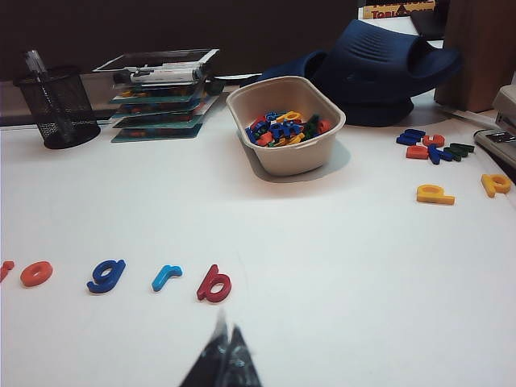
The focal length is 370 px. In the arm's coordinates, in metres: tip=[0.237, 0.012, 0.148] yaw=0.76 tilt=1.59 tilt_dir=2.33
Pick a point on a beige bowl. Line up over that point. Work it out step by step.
Beige bowl: pixel (323, 136)
Spot straight below the gripper: below the image
Error right in the image ≈ 0.056 m
Error up in the image ≈ 0.288 m
Image right, in the arm's axes = (cos(yaw), sin(yaw)) = (cos(0.76), sin(0.76)) = (0.725, 0.689)
Image up, in the arm's axes = (-sin(yaw), cos(yaw)) = (-0.689, 0.725)
Move = error right * image right + error up * image up = 0.056 * (0.725, 0.689) + 0.288 * (-0.689, 0.725) = (-0.158, 0.247) m
Goal = tip + move = (0.237, 0.012) + (-0.158, 0.247) = (0.079, 0.259) m
Length of the move = sqrt((-0.158)^2 + 0.247^2) = 0.293 m
Already lined up (within 0.02 m)? 0.293 >= 0.02, so no
